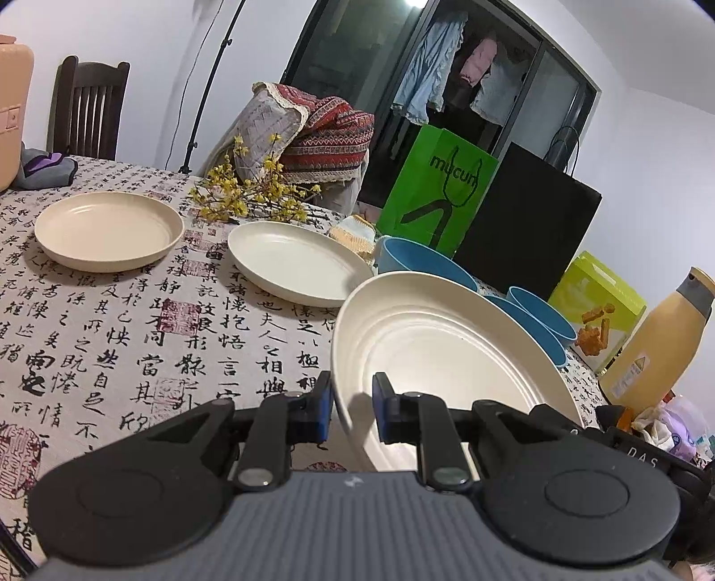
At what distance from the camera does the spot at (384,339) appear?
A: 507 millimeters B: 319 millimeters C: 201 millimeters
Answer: C
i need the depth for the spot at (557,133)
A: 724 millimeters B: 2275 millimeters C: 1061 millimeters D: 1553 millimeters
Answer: B
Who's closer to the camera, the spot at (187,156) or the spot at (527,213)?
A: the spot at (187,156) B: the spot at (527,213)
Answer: B
